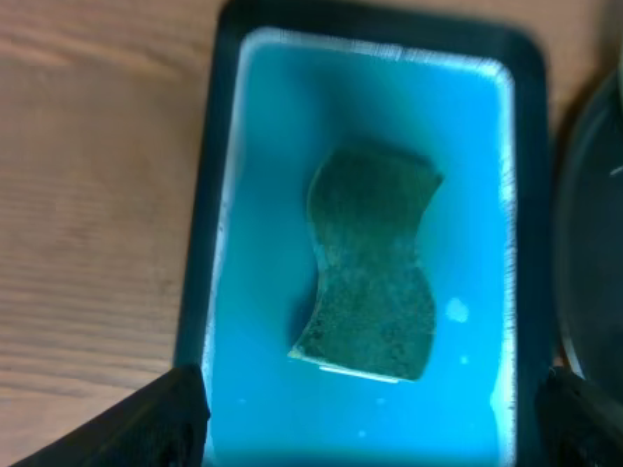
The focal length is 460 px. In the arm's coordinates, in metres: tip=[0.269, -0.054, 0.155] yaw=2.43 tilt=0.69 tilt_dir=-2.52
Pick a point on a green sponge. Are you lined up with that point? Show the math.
Green sponge: at (367, 334)
Spot straight below the gripper: (318, 352)
Error right in the picture ≈ 0.024 m
Error up in the picture ≈ 0.009 m
Picture right, in the arm's axes = (cos(yaw), sin(yaw)) = (cos(2.43), sin(2.43)) = (-0.757, 0.653)
Picture up, in the arm's axes = (-sin(yaw), cos(yaw)) = (-0.653, -0.757)
Move = error right × picture right + error up × picture up = 0.024 × (-0.757, 0.653) + 0.009 × (-0.653, -0.757) = (-0.024, 0.009) m
Target = tip + move = (0.269, -0.054) + (-0.024, 0.009) = (0.245, -0.045) m
Distance to move = √((-0.024)² + 0.009²) = 0.026 m
Lined up (within 0.02 m)? 0.026 ≥ 0.02, so no
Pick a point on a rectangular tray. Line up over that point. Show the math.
Rectangular tray: at (339, 73)
Spot straight below the gripper: (318, 352)
Error right in the picture ≈ 0.008 m
Error up in the picture ≈ 0.165 m
Picture right, in the arm's axes = (cos(yaw), sin(yaw)) = (cos(2.43), sin(2.43)) = (-0.757, 0.653)
Picture up, in the arm's axes = (-sin(yaw), cos(yaw)) = (-0.653, -0.757)
Move = error right × picture right + error up × picture up = 0.008 × (-0.757, 0.653) + 0.165 × (-0.653, -0.757) = (-0.114, -0.120) m
Target = tip + move = (0.269, -0.054) + (-0.114, -0.120) = (0.155, -0.174) m
Distance to move = √((-0.114)² + (-0.120)²) = 0.166 m
Lined up before the move (within 0.02 m)? 0.166 ≥ 0.02, so no
